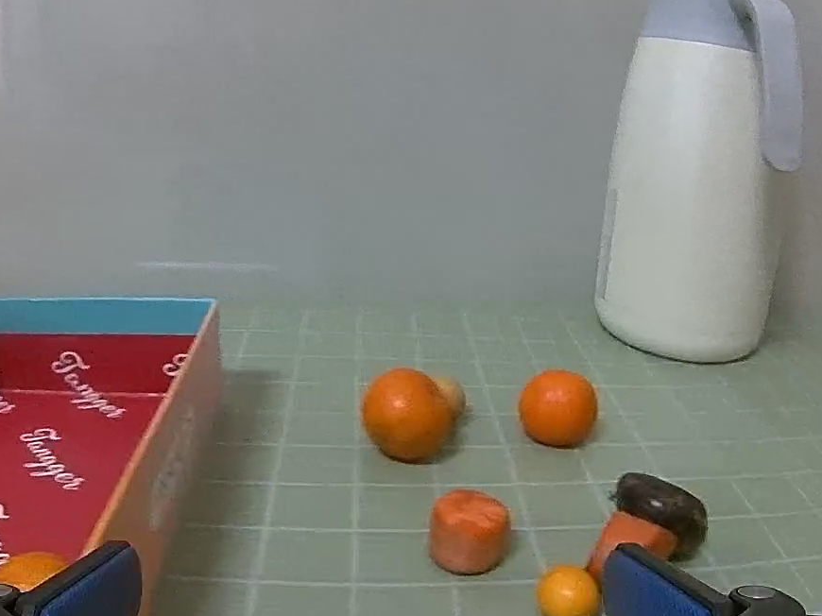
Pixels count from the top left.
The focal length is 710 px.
Query: right or left: to end up in the horizontal centre of the frame, which way does the small kumquat at <568, 596> move?
Result: left
Query: To put the carrot chunk at <468, 530> where the white jug at <692, 197> is, should it go right or left in the photo?
Result: right
Query: Is the carrot chunk at <468, 530> too big across to fit between gripper fingers set to 0.01 meters?
Result: yep
Query: Image question: is the carrot chunk at <468, 530> up or down from the white jug at <692, 197>?
Result: down
Query: quick depth q: does the white jug at <692, 197> need to go farther from the cam or closer to the cam to get to the carrot chunk at <468, 530>?
Result: closer
